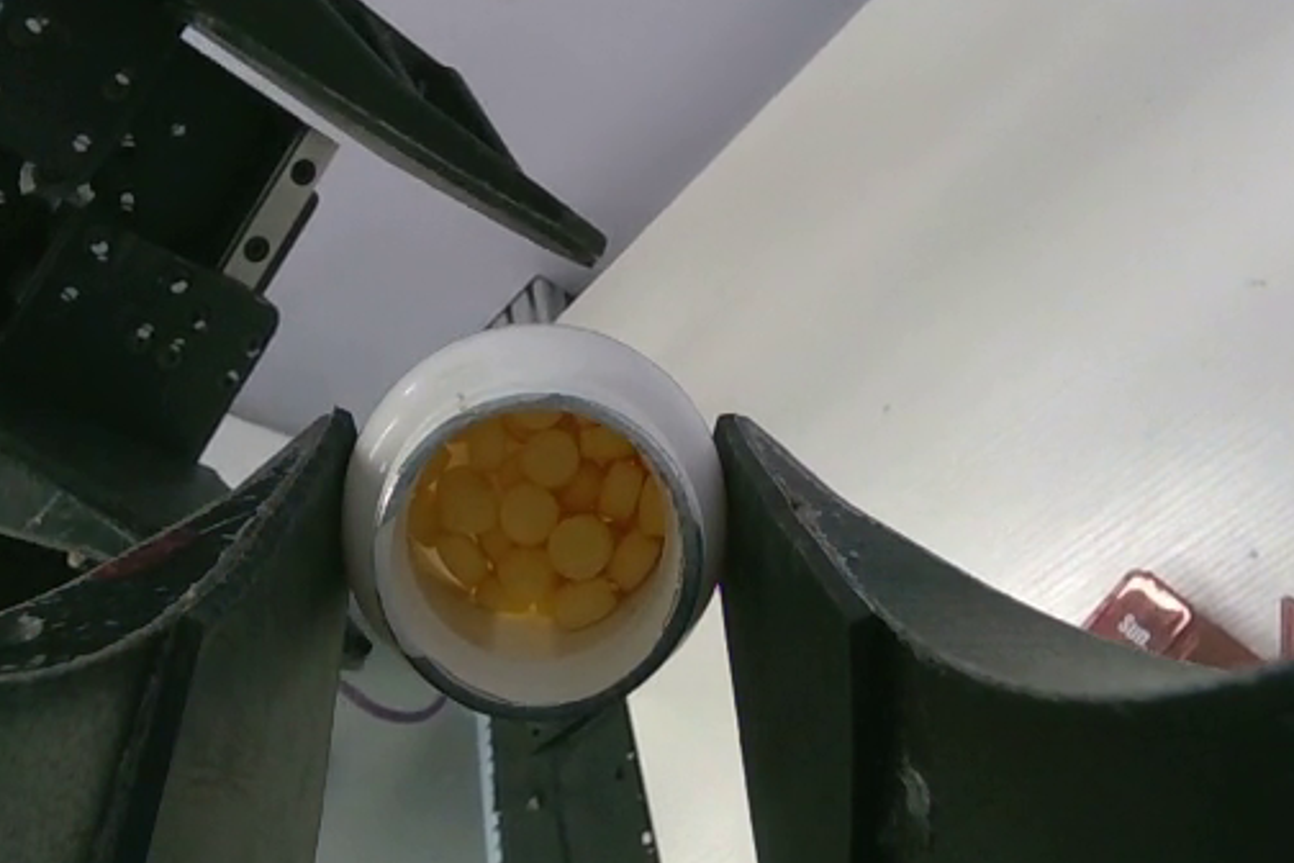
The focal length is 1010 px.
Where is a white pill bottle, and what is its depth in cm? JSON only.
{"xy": [514, 663], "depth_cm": 12.9}
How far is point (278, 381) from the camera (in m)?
0.936
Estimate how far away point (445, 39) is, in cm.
75.8
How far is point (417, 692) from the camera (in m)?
0.748
